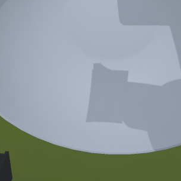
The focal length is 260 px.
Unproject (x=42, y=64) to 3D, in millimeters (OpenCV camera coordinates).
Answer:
(-43, -23, 226)

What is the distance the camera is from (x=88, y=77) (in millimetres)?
243

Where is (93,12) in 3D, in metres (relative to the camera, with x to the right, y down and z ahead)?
(0.003, -0.062, 0.199)

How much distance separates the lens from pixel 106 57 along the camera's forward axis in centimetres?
23.3

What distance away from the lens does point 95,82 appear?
0.245m

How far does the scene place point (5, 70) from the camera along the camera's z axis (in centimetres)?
20.4

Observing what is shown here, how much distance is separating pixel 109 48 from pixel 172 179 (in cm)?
27.9

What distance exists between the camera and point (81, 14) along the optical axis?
0.662 feet

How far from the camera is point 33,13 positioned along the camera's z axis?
0.638 ft

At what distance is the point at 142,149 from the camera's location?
0.740 ft

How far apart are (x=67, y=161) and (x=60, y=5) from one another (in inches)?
10.43

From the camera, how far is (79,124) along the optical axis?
0.241 metres
